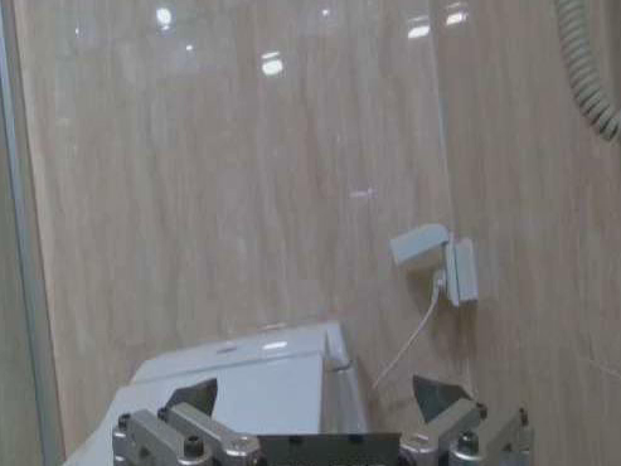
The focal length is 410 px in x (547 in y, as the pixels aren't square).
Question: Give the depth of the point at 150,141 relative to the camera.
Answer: It's 107 centimetres away.

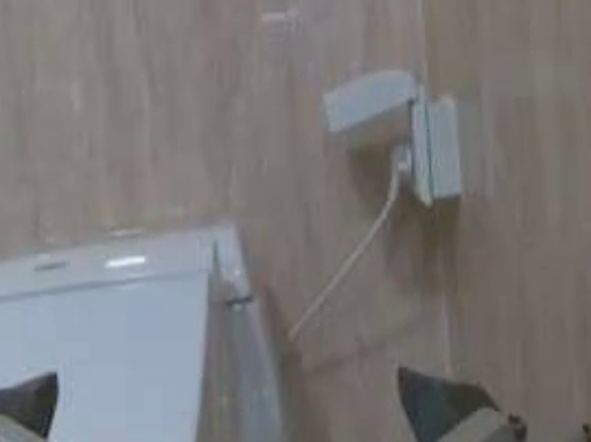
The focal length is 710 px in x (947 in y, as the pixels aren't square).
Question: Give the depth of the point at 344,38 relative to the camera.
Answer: It's 103 centimetres away.

